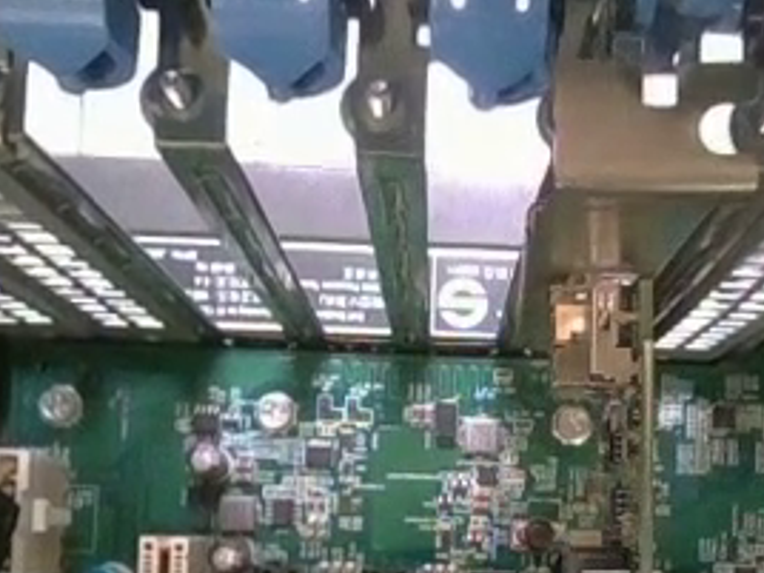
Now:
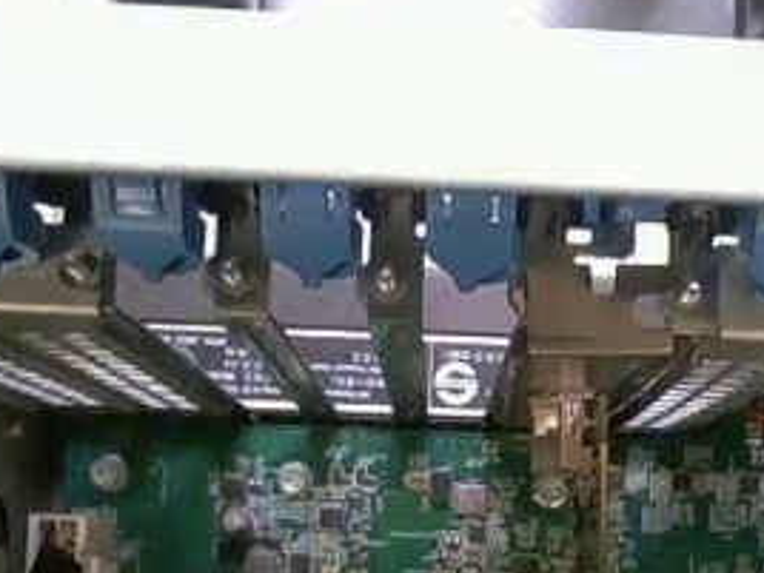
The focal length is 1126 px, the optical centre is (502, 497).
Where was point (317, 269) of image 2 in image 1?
[286, 75]
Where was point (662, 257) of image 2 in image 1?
[739, 64]
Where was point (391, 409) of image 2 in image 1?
[389, 330]
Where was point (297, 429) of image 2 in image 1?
[280, 355]
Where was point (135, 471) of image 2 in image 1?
[91, 404]
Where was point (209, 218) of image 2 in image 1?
[147, 14]
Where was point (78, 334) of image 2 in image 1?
out of view
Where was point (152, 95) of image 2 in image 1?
out of view
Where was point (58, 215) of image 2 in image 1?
out of view
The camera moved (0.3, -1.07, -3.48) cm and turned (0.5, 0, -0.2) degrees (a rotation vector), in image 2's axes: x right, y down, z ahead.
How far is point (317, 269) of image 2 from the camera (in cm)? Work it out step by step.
Same point in image 1: (286, 75)
Lens distortion: small
With the camera's turn undone = (286, 75) rotated by (-0.5, 0, 0.2) degrees = (288, 85)
Disparity in y = 85 - 269 = -184 px
Pixels from centre = 85 - 497 = -412 px
Depth = (focal length * move down - pixels from centre * move ahead) / disparity = (1126 * (-1.07) - (-412) * (-3.48)) / (-184) = (-1204.82 - 1433.76) / (-184) = -2638.58 / (-184) = 14.3 cm
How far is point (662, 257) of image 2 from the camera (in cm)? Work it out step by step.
Same point in image 1: (739, 64)
Lens distortion: small
With the camera's turn undone = (739, 64) rotated by (-0.5, 0, 0.2) degrees = (740, 76)
Disparity in y = 76 - 257 = -181 px
Pixels from centre = 76 - 497 = -421 px
Depth = (focal length * move down - pixels from centre * move ahead) / disparity = (1126 * (-1.07) - (-421) * (-3.48)) / (-181) = (-1204.82 - 1465.08) / (-181) = -2669.9 / (-181) = 14.8 cm
